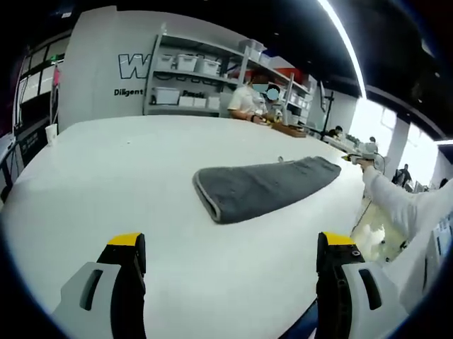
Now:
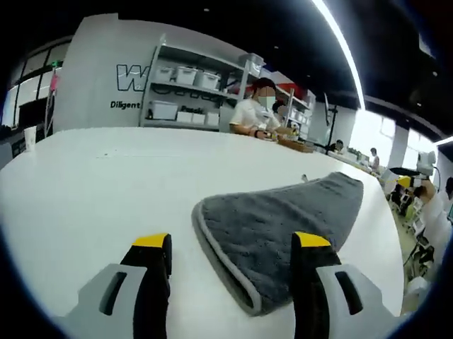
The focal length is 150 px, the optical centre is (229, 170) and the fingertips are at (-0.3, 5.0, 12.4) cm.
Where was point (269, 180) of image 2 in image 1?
[253, 159]
